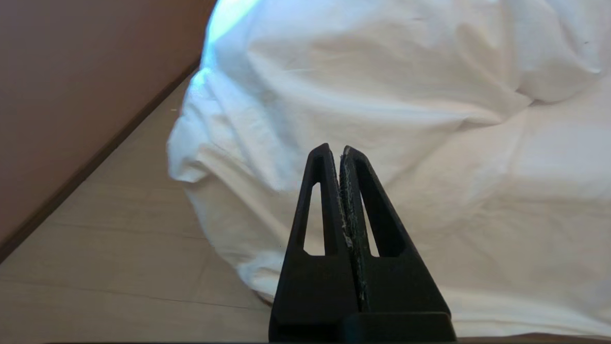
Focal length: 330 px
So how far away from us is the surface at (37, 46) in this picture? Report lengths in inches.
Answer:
39.5 in
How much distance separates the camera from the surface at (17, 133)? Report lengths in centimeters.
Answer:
96.3 cm
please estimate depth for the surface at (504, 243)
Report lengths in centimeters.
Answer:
39.2 cm
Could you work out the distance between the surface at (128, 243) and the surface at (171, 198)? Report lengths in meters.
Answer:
0.200 m
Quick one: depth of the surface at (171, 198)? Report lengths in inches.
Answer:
44.2 in
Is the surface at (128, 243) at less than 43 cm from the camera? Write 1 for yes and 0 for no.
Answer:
0
